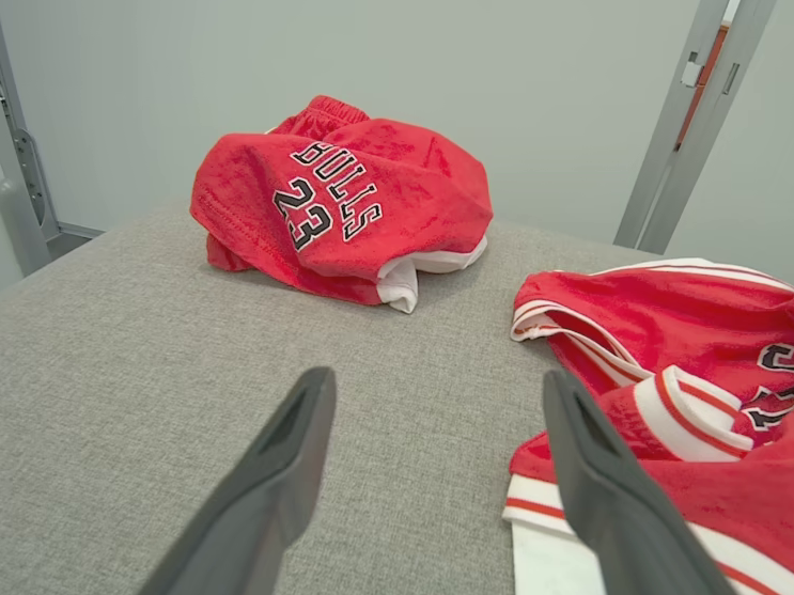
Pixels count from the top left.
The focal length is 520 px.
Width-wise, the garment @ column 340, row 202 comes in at 17 centimetres.
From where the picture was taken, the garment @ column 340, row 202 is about 30 centimetres away.
